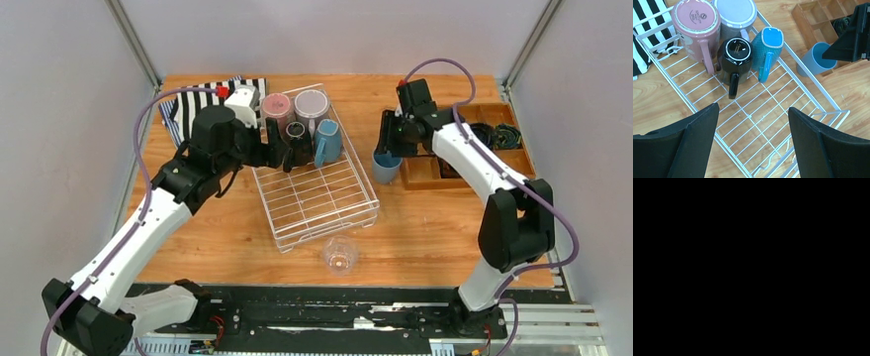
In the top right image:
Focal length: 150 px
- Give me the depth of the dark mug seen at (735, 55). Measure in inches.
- 10.4 in.
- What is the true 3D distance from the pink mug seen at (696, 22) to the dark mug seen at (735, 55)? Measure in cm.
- 9.1 cm.
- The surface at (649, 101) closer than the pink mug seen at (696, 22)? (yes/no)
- No.
